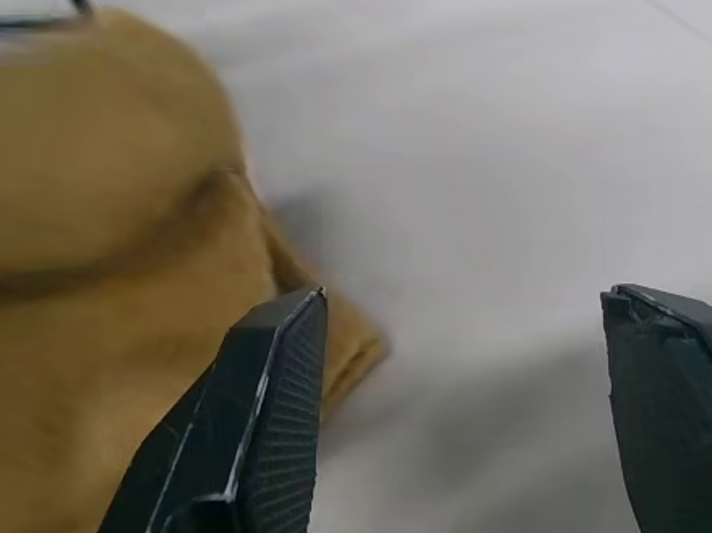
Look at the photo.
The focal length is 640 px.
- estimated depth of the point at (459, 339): 17.4 centimetres
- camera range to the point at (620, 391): 9.3 centimetres
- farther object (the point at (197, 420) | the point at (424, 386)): the point at (424, 386)
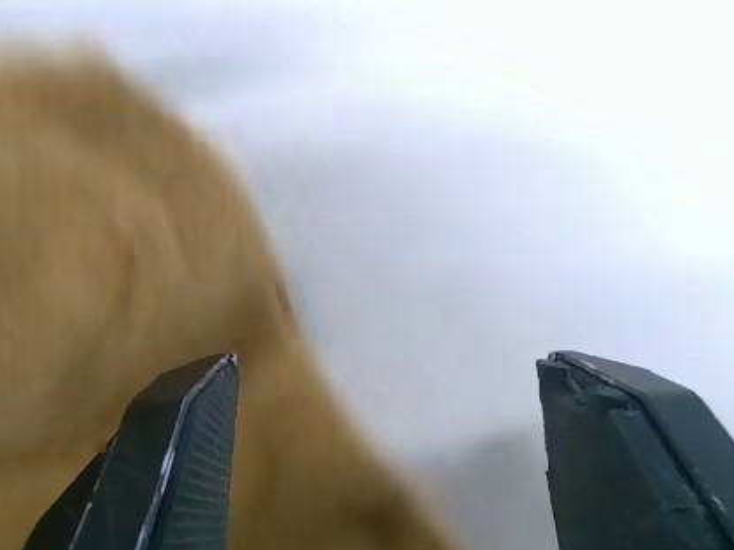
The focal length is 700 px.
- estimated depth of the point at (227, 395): 8.8 centimetres
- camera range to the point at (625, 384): 7.9 centimetres
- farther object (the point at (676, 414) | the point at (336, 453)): the point at (336, 453)
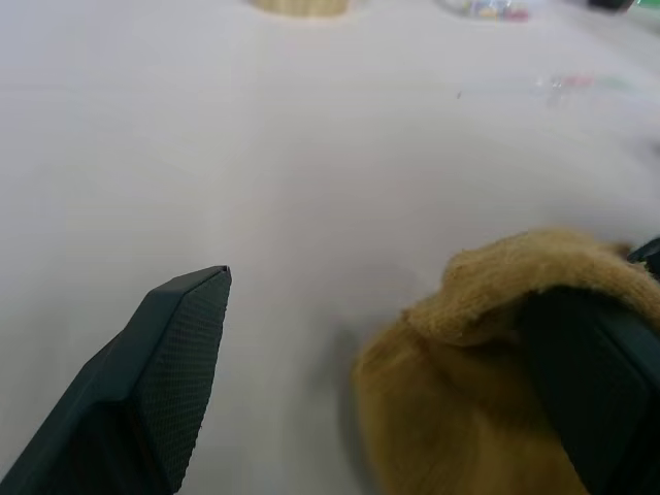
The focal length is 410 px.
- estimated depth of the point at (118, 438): 5.8 centimetres
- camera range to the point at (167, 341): 6.6 centimetres
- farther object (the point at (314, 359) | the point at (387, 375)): the point at (314, 359)
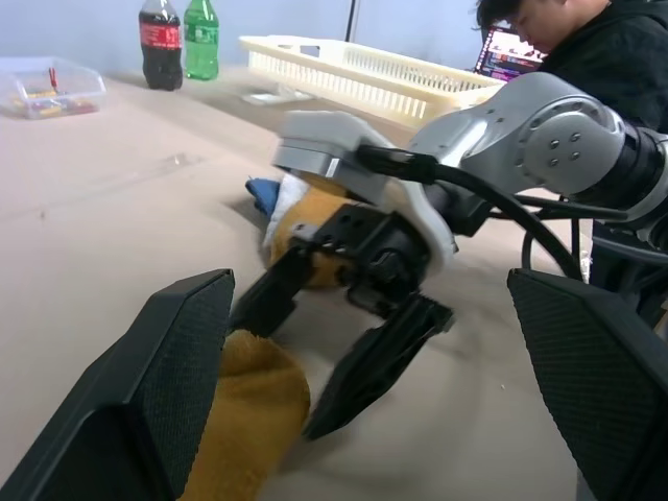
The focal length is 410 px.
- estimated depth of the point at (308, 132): 18.0 centimetres
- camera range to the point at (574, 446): 7.6 centimetres
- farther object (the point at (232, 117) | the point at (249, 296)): the point at (232, 117)
